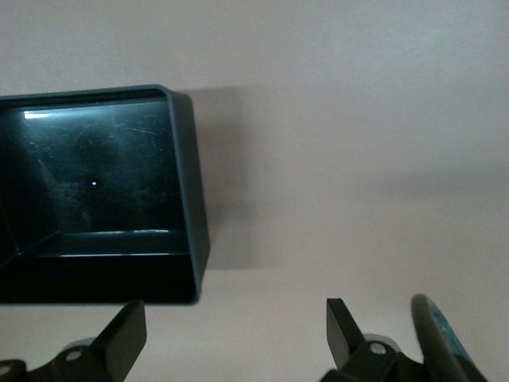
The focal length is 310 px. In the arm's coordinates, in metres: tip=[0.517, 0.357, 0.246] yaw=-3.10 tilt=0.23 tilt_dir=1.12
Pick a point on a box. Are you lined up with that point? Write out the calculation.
Box: pixel (103, 220)
Spot straight below the gripper: (266, 178)
Error right in the picture ≈ -0.228 m
Error up in the picture ≈ -0.061 m
Picture right, in the arm's axes = (cos(yaw), sin(yaw)) = (cos(-3.10), sin(-3.10)) = (-0.999, -0.042)
Picture up, in the arm's axes = (-sin(yaw), cos(yaw)) = (0.042, -0.999)
Move = error right × picture right + error up × picture up = -0.228 × (-0.999, -0.042) + (-0.061) × (0.042, -0.999) = (0.225, 0.071) m
Target = tip + move = (0.517, 0.357) + (0.225, 0.071) = (0.742, 0.428) m
Length of the move = √(0.225² + 0.071²) = 0.236 m
Lined up (within 0.02 m)? 0.236 ≥ 0.02, so no
